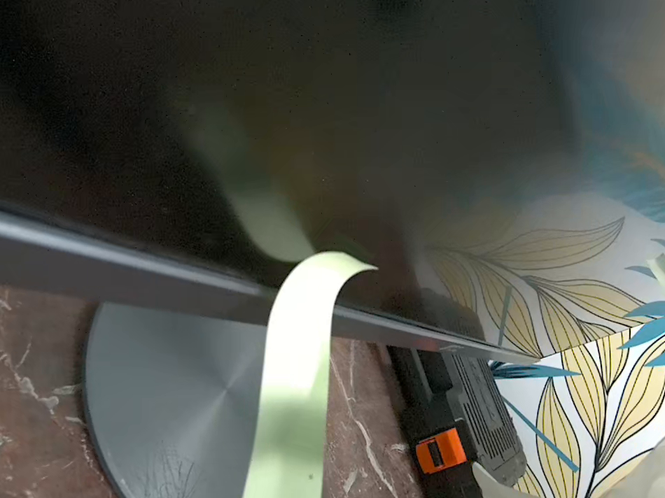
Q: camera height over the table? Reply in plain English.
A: The camera is 0.240 meters above the table.
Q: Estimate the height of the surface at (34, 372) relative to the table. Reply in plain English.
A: Relative to the table, the height of the surface at (34, 372) is 0.000 meters.
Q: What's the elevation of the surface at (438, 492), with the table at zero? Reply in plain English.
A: The surface at (438, 492) is 0.021 meters above the table.
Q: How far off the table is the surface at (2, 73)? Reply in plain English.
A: The surface at (2, 73) is 0.205 meters above the table.
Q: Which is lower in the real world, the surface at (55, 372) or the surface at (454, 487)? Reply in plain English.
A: Of the surface at (55, 372) and the surface at (454, 487), the surface at (55, 372) is lower.
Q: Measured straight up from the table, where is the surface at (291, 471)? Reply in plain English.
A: The surface at (291, 471) is 0.177 meters above the table.
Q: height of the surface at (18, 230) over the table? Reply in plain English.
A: Relative to the table, the height of the surface at (18, 230) is 0.183 meters.
